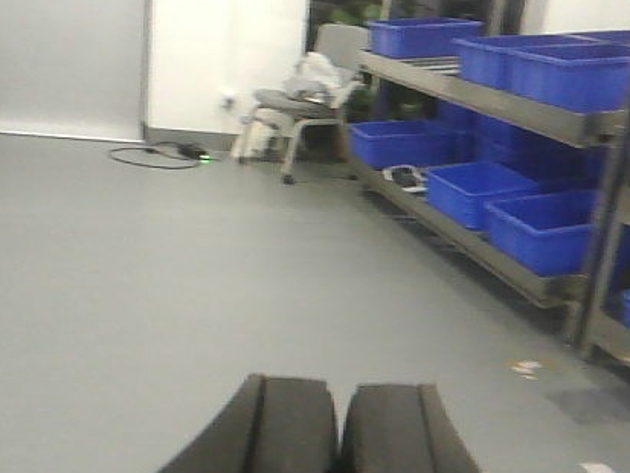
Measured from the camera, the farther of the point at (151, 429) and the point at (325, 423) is the point at (151, 429).
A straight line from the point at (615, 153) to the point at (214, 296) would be 1.28 meters long.
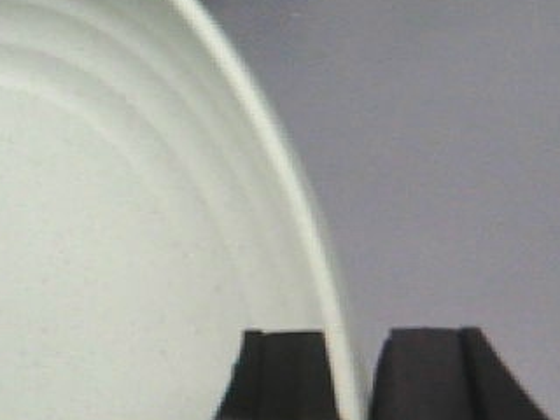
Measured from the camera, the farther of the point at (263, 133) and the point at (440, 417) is the point at (263, 133).
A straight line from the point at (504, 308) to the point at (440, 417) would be 1.37 meters long.
